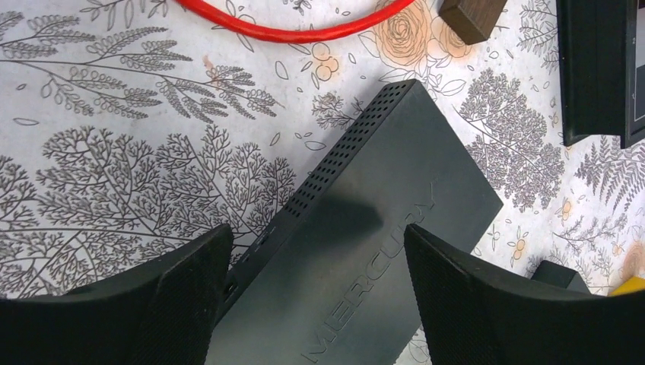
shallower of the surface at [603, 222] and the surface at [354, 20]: The surface at [354, 20]
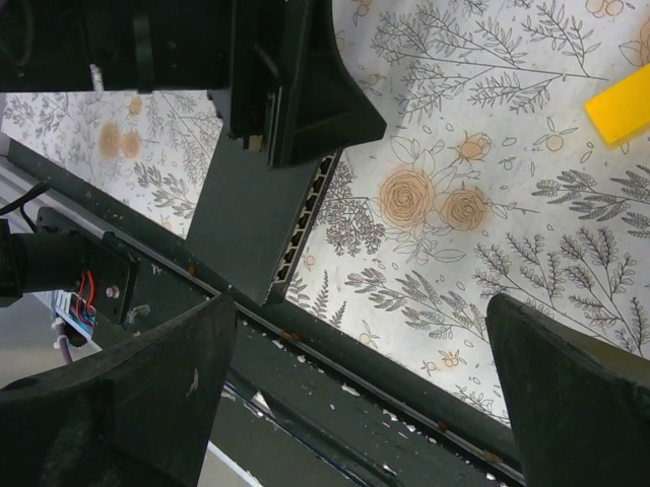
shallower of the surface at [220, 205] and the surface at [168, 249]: The surface at [220, 205]
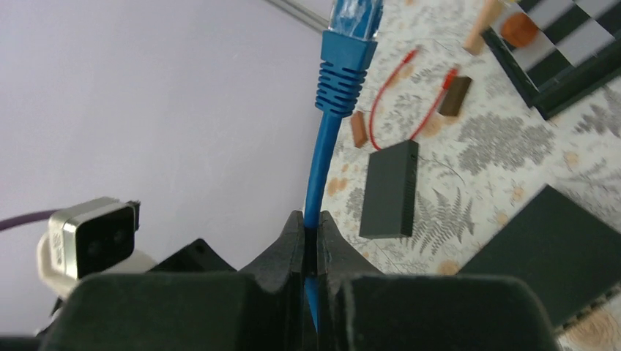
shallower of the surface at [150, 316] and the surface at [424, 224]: The surface at [150, 316]
